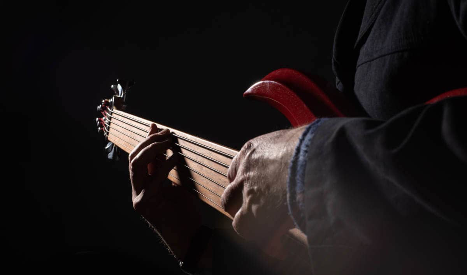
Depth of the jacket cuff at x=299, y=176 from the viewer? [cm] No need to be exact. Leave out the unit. 40
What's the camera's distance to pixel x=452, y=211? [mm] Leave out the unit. 319
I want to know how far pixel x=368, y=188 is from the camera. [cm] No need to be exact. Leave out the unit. 35
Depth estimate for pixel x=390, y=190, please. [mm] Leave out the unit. 340
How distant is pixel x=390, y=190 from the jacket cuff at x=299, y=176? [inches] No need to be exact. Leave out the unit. 4
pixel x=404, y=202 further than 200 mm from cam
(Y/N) Y
